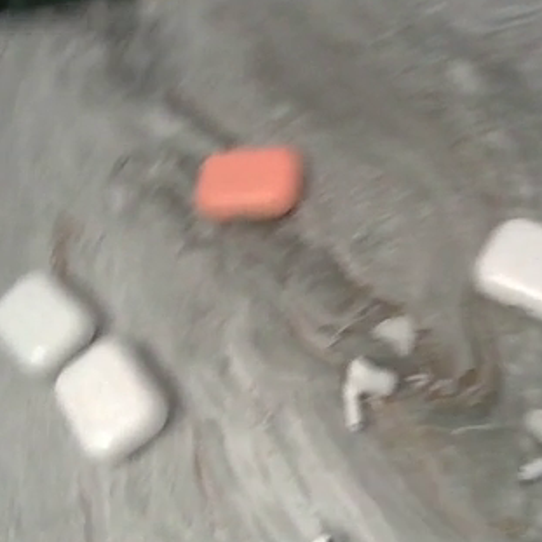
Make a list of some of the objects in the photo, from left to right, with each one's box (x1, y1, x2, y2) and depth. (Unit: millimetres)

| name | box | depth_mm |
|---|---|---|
| white wireless earbud | [342, 357, 399, 432] | 308 |
| white wireless earbud | [371, 315, 417, 357] | 329 |

